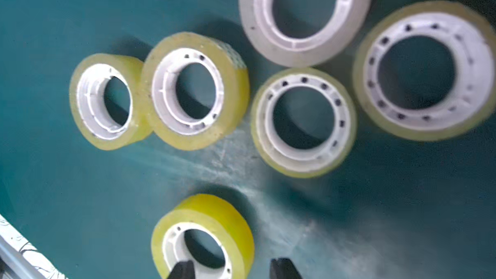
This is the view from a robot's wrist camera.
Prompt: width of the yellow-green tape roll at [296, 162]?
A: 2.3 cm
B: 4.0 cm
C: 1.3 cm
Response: B

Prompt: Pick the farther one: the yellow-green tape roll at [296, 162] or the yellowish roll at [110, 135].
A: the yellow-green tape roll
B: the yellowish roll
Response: B

